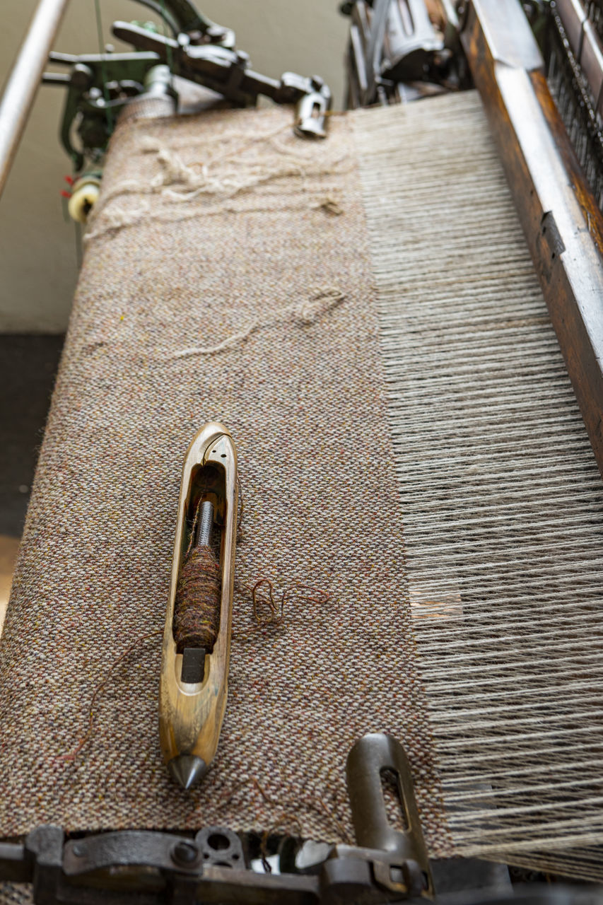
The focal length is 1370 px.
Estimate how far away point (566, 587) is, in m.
1.179
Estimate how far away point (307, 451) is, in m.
1.303
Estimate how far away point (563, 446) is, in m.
1.289
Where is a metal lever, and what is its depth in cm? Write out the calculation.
Pixel: (377, 821)
Endpoints: (367, 735), (408, 894)
Size in pixels = √((408 − 367)² + (894 − 735)²) = 164 px
Real size ≈ 12.2 cm
Distance from the camera = focal length × real size / size in pixels = 1370 × 12.2 / 164 = 101.9 cm
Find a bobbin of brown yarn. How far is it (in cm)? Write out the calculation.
Pixel: (197, 601)
Endpoints: (194, 646), (203, 546)
Size in pixels = √((203 − 194)² + (646 − 546)²) = 100 px
Real size ≈ 8.1 cm
Distance from the camera = focal length × real size / size in pixels = 1370 × 8.1 / 100 = 111.0 cm
